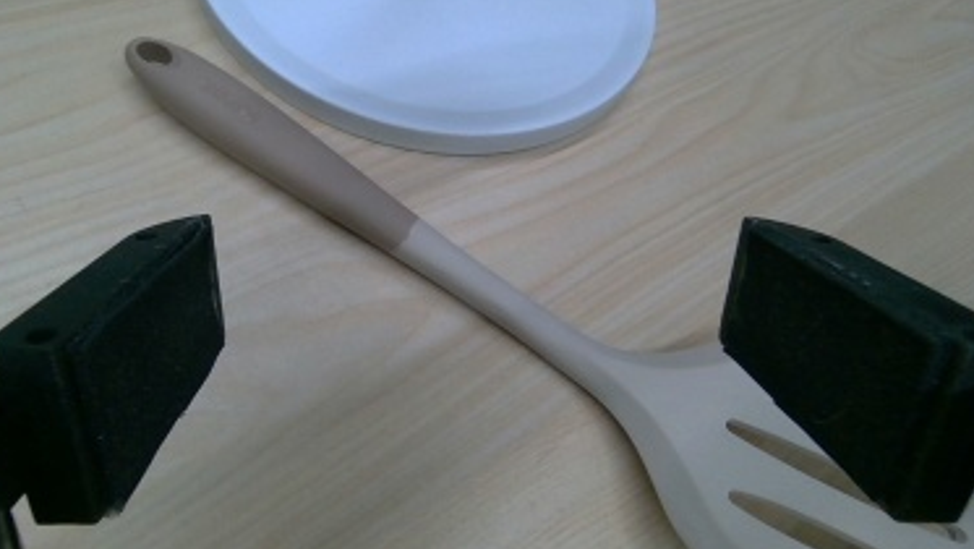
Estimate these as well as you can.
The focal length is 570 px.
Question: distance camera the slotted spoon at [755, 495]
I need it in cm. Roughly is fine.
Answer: It's 15 cm away.

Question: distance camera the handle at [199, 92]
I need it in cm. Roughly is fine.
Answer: It's 19 cm away.

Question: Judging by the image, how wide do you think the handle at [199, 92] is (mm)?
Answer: Roughly 21 mm.

